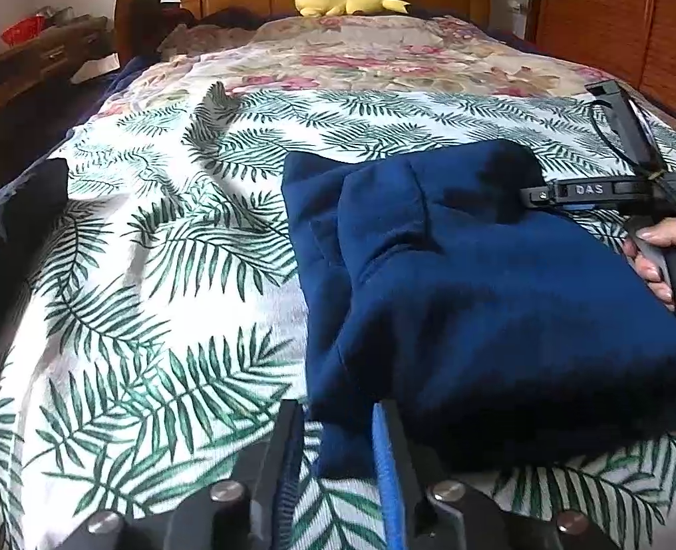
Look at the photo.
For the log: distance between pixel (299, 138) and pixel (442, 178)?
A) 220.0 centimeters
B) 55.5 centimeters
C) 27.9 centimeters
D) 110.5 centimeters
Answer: C) 27.9 centimeters
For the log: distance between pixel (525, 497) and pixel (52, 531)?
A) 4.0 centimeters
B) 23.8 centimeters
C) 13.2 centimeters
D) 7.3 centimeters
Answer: B) 23.8 centimeters
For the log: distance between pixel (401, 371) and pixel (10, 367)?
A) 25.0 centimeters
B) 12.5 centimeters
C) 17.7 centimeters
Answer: A) 25.0 centimeters
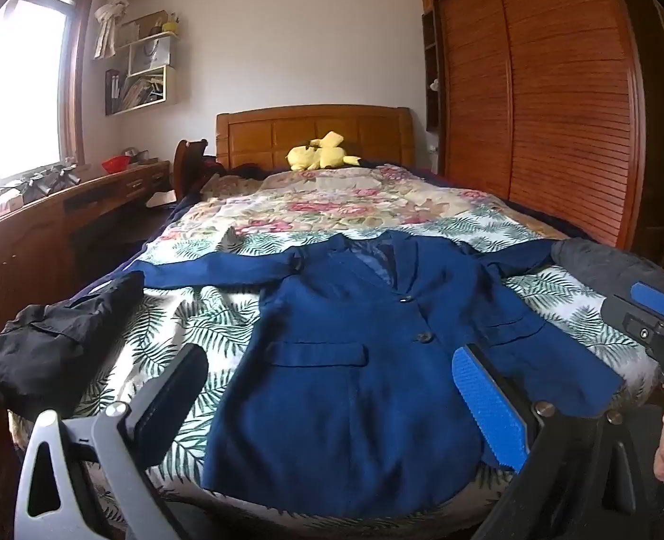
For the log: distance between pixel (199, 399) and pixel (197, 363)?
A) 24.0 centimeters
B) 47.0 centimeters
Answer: A) 24.0 centimeters
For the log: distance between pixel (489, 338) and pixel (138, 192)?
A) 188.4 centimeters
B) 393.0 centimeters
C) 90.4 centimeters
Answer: A) 188.4 centimeters
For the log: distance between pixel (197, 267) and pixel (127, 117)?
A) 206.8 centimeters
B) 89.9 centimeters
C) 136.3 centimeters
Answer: A) 206.8 centimeters
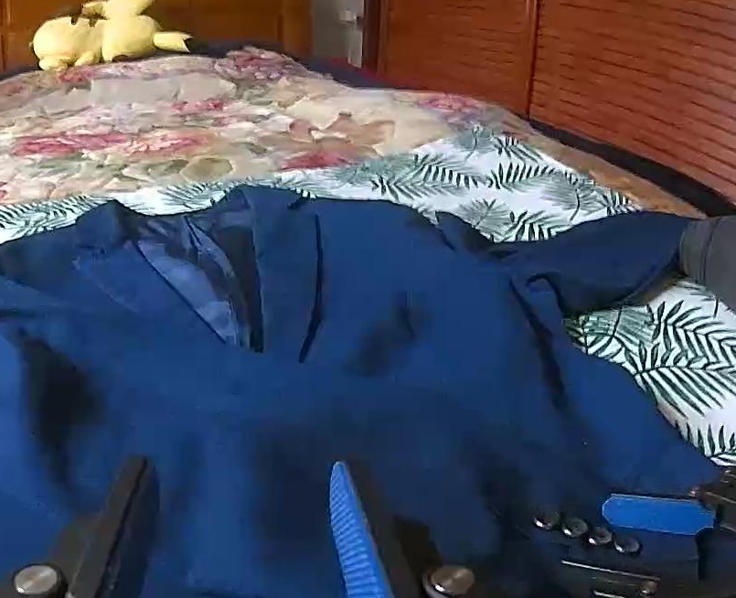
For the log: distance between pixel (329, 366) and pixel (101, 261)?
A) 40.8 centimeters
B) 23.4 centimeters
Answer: B) 23.4 centimeters
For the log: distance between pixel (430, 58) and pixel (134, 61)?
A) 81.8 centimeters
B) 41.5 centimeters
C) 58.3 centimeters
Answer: A) 81.8 centimeters
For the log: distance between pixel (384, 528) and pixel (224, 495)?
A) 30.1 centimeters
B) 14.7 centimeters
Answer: B) 14.7 centimeters
